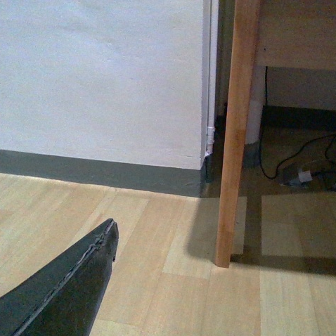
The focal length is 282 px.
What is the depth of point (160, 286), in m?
0.677
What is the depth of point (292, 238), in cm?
81.8
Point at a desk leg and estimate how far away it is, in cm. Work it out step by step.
Position in the image: (235, 126)
Edges: (225, 132), (245, 134)
Size in the image = sqrt((245 - 225)^2 + (134 - 132)^2) = 20 px
Real size ≈ 3.7 cm
Distance from the camera = focal length * real size / size in the image = 282 * 3.7 / 20 = 52.2 cm
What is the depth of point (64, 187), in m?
0.980
